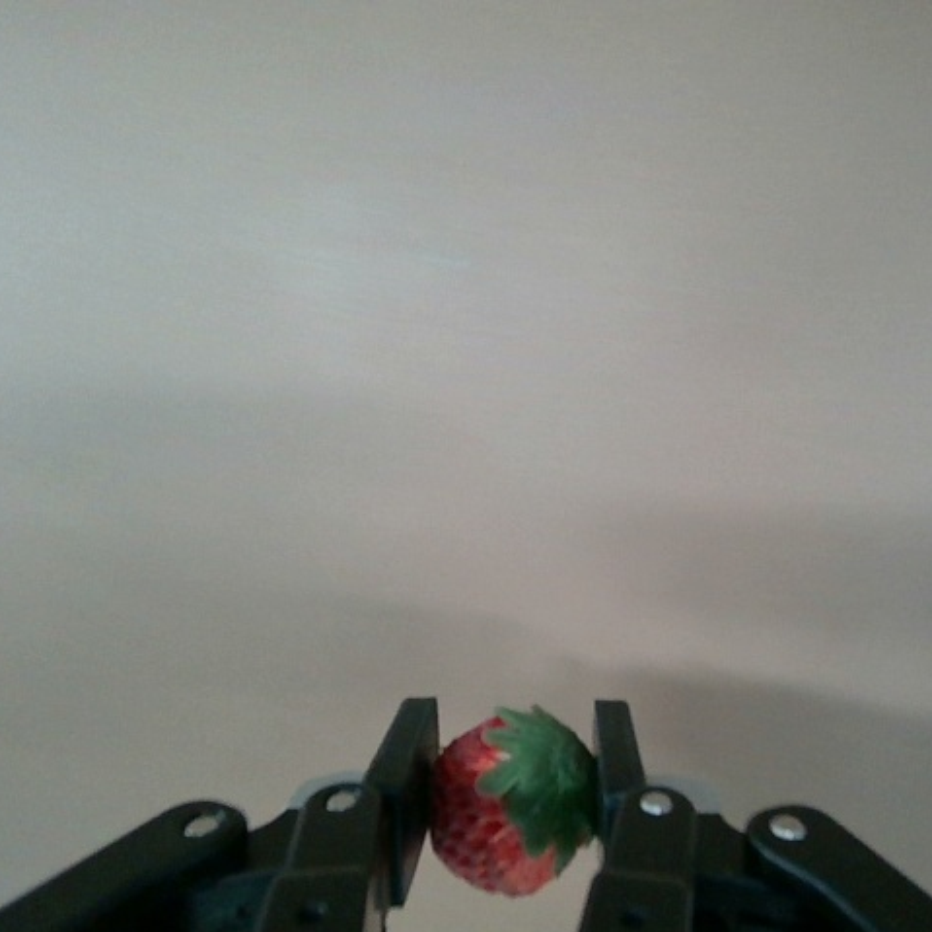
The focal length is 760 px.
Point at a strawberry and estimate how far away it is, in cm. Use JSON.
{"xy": [514, 798], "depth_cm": 13.7}
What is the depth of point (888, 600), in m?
0.21
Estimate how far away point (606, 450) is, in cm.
22.4
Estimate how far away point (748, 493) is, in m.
0.22
